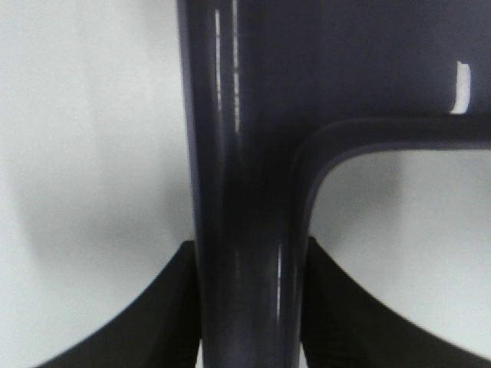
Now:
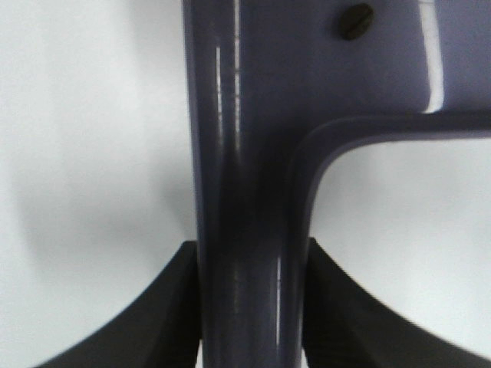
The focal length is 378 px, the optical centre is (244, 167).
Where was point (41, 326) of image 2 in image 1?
[124, 277]
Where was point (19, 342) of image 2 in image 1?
[97, 294]
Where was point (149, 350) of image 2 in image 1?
on the gripper
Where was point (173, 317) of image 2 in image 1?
on the gripper
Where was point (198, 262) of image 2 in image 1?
on the gripper
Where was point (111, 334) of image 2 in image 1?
on the gripper
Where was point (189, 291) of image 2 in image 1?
on the gripper
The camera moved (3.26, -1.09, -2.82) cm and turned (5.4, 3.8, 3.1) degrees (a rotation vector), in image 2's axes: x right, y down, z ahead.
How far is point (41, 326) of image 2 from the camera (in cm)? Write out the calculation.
In image 1: (124, 277)
Lens distortion: small
Corrected for the turn = (124, 277) rotated by (-5.4, -3.8, -3.1) degrees = (99, 328)
Shift in x = 99 − 41 = 58 px
Pixels from centre = 99 − 244 = -145 px
Depth = (focal length × move right − pixels from centre × move ahead) / shift = (378 × 3.26 − (-145) × (-2.82)) / 58 = (1232.28 − 408.9) / 58 = 823.38 / 58 = 14.2 cm
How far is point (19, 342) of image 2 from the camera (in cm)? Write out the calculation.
In image 1: (97, 294)
Lens distortion: small
Corrected for the turn = (97, 294) rotated by (-5.4, -3.8, -3.1) degrees = (70, 349)
Shift in x = 70 − 19 = 51 px
Pixels from centre = 70 − 244 = -174 px
Depth = (focal length × move right − pixels from centre × move ahead) / shift = (378 × 3.26 − (-174) × (-2.82)) / 51 = (1232.28 − 490.68) / 51 = 741.6 / 51 = 14.5 cm
